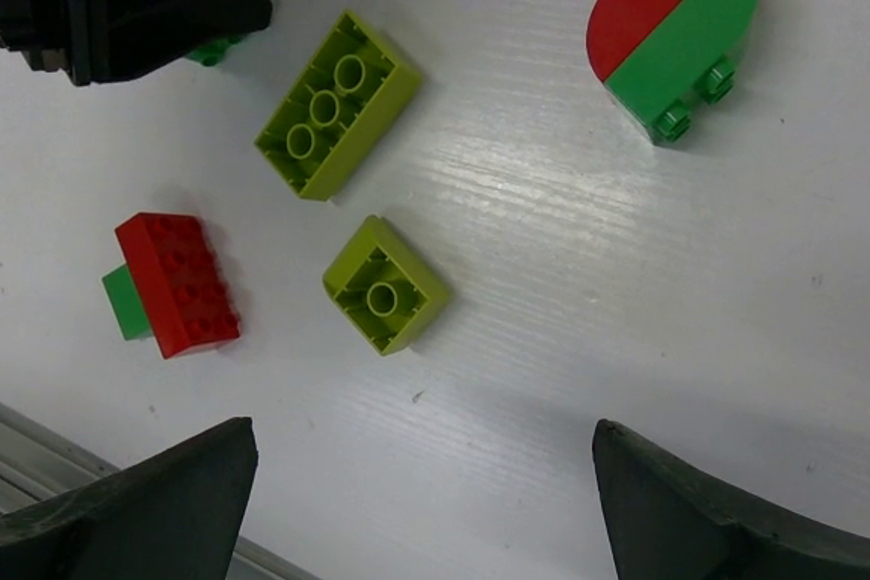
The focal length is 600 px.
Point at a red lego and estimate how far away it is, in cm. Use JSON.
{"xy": [178, 283], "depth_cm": 26.1}
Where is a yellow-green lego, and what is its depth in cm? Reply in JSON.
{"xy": [357, 83], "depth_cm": 22.4}
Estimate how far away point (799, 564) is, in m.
0.063
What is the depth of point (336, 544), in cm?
28.2
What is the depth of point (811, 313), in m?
0.188
